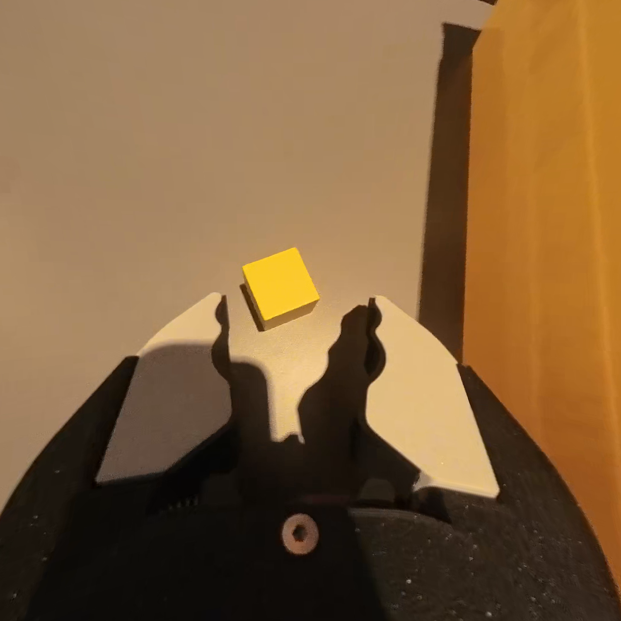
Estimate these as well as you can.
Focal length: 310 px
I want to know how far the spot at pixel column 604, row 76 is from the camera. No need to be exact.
Around 0.10 metres.
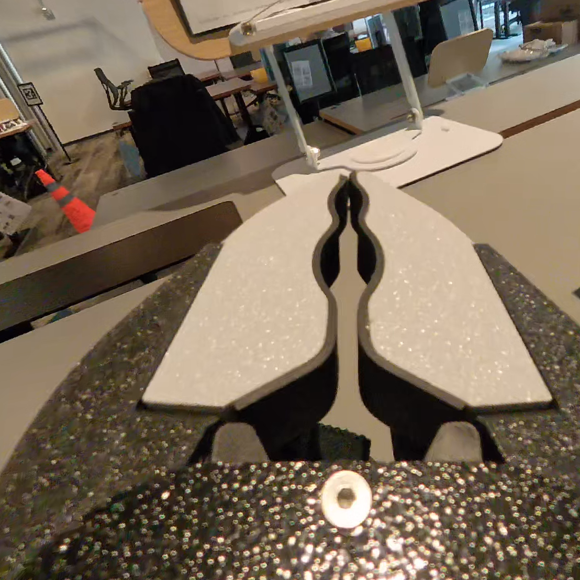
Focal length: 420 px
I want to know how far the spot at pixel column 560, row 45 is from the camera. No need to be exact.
Around 1.99 metres.
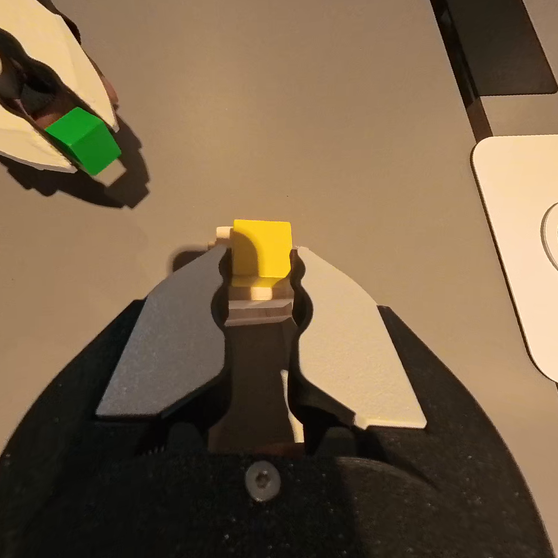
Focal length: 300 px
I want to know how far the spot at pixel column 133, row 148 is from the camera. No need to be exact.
Around 0.25 metres.
